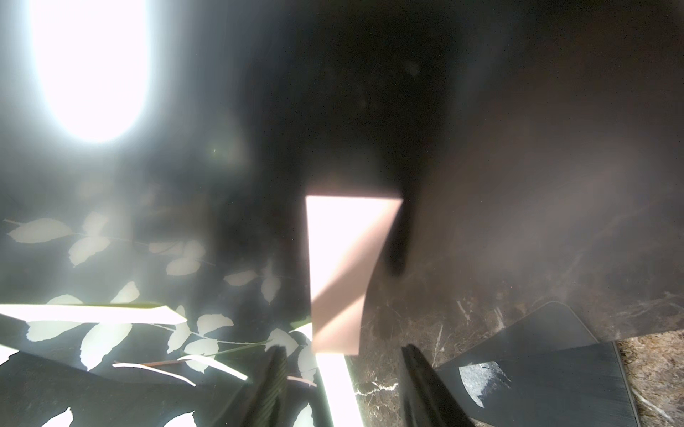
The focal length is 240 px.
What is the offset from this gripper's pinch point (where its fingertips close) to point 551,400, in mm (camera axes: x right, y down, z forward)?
(258, 155, 194)

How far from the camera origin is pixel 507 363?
0.34m

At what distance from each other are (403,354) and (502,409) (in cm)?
37.0

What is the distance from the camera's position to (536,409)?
29.9cm

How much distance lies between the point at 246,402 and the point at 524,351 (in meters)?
0.40

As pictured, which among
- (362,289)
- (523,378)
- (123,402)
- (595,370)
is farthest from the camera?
(123,402)

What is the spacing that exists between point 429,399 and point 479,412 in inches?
16.37

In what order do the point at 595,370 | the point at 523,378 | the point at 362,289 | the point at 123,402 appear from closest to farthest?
1. the point at 362,289
2. the point at 595,370
3. the point at 523,378
4. the point at 123,402

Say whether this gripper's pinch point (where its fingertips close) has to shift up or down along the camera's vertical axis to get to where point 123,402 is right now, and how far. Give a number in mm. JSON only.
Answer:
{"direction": "down", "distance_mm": 313}

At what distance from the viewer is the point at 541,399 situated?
0.978ft

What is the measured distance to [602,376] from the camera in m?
0.26

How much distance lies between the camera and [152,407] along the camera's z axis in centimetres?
51.9

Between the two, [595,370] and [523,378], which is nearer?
[595,370]

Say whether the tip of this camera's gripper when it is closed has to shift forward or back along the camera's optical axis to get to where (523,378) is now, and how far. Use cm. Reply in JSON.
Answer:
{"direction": "forward", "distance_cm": 22.3}

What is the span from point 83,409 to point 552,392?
0.81 m

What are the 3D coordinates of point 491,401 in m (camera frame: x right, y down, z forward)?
(0.222, 0.249, 0.347)

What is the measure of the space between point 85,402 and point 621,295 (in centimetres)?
89.0

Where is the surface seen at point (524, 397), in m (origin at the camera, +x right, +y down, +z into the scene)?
(0.244, 0.220, 0.313)

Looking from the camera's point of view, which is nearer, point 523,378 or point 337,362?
point 337,362

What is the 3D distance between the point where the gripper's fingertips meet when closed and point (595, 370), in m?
0.34

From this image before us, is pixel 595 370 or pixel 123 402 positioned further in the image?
pixel 123 402

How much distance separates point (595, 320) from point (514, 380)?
4.86 inches

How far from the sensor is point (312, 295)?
0.247 ft

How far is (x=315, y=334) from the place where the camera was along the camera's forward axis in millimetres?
78

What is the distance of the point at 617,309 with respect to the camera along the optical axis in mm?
260

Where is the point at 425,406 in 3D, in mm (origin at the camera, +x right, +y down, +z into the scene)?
(24, 48, 65)

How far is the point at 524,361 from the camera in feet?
1.05
